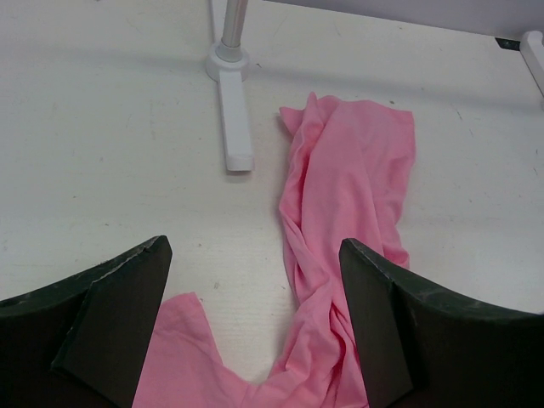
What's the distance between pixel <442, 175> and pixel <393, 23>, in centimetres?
around 33.9 centimetres

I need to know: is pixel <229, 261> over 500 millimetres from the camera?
no

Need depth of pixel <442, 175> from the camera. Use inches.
around 17.5 inches

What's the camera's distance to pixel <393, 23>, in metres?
around 0.609 metres

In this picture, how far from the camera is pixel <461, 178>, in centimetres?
around 44.9 centimetres

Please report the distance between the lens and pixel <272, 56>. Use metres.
around 0.503 metres

